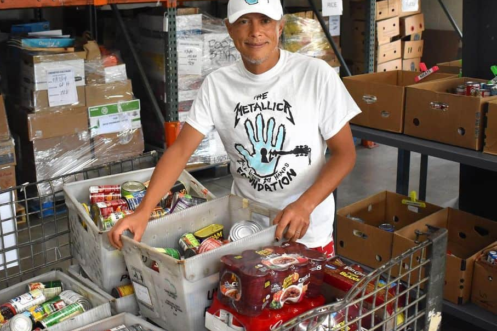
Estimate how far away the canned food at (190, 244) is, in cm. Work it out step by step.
Endpoints: (185, 233), (194, 256)
Physical size ≈ 6.7 cm
Size in the image = √((194 − 185)² + (256 − 233)²) = 25 px
Focal length ≈ 600 px
Depth = focal length × physical size ÷ size in the image = 600 × 6.7 ÷ 25 = 160.8 cm
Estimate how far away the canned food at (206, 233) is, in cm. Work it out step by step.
Endpoints: (193, 233), (223, 232)
Physical size ≈ 8.8 cm
Size in the image = √((223 − 193)² + (233 − 232)²) = 30 px
Depth = focal length × physical size ÷ size in the image = 600 × 8.8 ÷ 30 = 176.0 cm
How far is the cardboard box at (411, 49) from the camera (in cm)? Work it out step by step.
Endpoints: (402, 49), (423, 49)
Physical size ≈ 24.3 cm
Size in the image = 423 − 402 = 21 px
Depth = focal length × physical size ÷ size in the image = 600 × 24.3 ÷ 21 = 694.3 cm
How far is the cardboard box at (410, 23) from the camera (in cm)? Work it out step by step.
Endpoints: (399, 25), (424, 25)
Physical size ≈ 28.2 cm
Size in the image = 424 − 399 = 25 px
Depth = focal length × physical size ÷ size in the image = 600 × 28.2 ÷ 25 = 676.8 cm
